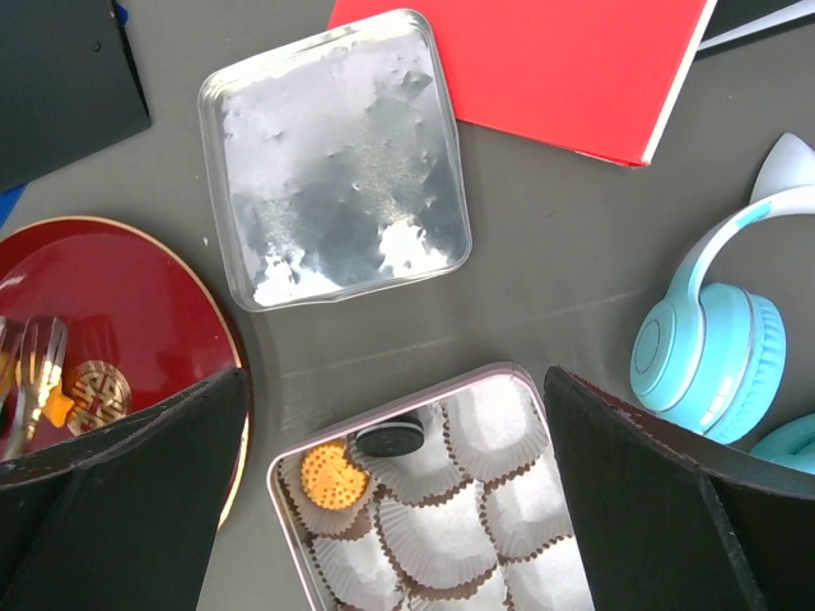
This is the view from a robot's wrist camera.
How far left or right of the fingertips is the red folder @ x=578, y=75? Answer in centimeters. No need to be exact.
11 centimetres right, more or less.
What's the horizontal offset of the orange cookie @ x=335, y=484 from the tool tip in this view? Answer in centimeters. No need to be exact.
Should be 5 centimetres left.
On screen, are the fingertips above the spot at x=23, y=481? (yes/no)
Yes.
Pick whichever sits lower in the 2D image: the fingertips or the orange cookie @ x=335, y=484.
In the 2D image, the orange cookie @ x=335, y=484 appears lower than the fingertips.
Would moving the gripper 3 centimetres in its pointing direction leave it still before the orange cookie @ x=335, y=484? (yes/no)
yes
